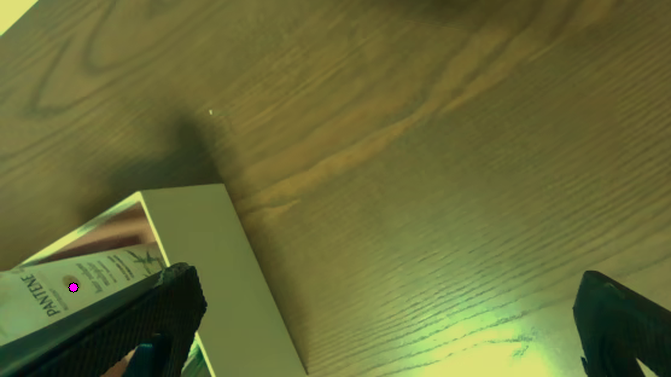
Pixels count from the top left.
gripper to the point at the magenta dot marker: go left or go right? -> left
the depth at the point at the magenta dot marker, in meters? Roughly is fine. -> 0.24 m
